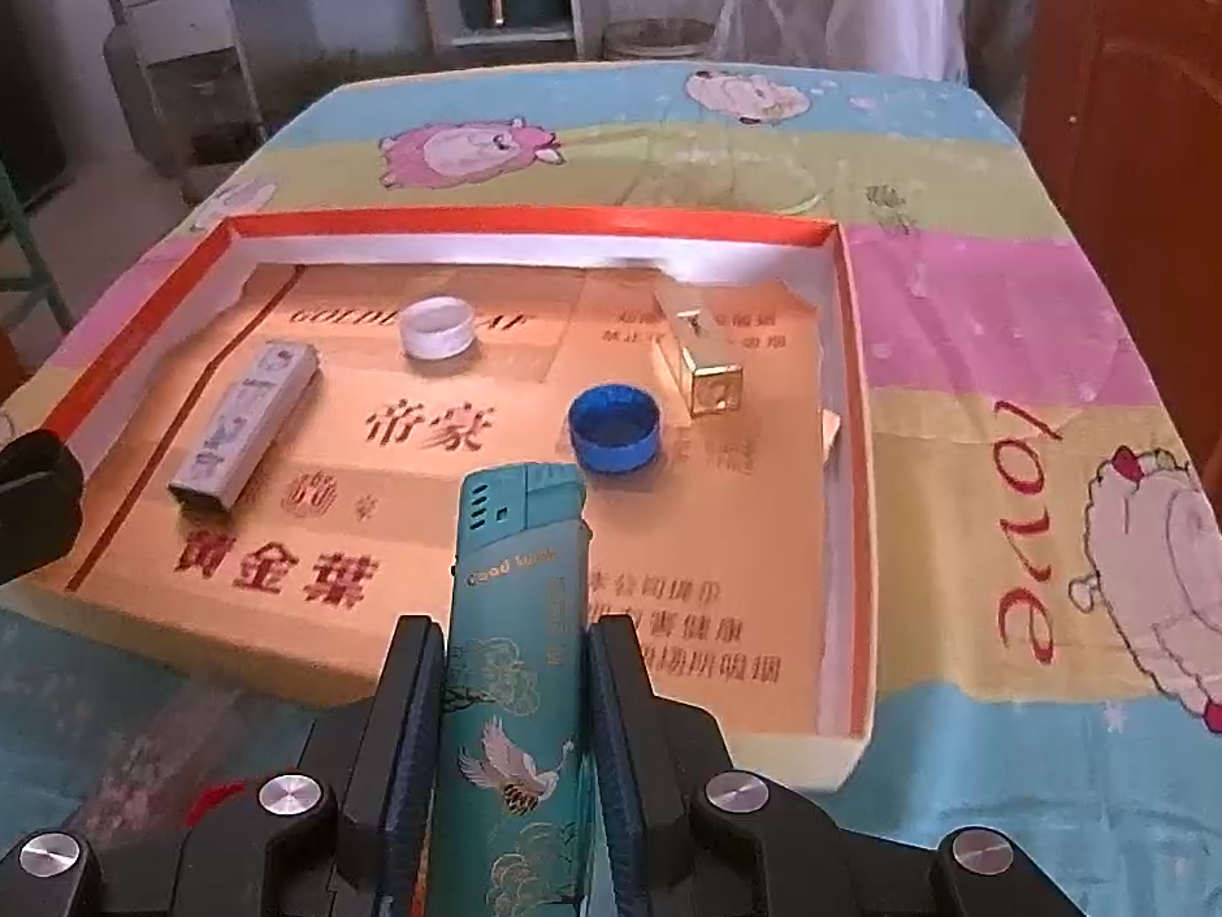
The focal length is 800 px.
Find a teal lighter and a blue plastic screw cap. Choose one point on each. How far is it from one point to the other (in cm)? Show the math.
Teal lighter: pixel (510, 829), depth ~ 9.7 cm
Blue plastic screw cap: pixel (611, 418), depth ~ 26.6 cm
Offset in the image plane ~ 6.5 cm
Depth offset = 26.6 - 9.7 = 16.9 cm
Total distance = sqrt(offset in the image plane**2 + depth offset**2) = sqrt(6.5**2 + 16.9**2) = 18.1 cm
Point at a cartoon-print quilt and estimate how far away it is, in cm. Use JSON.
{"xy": [1073, 693], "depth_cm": 18.2}
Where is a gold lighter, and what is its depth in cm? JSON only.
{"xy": [698, 354], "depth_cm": 27.1}
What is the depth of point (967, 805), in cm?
16.7
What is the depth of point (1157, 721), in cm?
16.8
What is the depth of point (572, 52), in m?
1.642
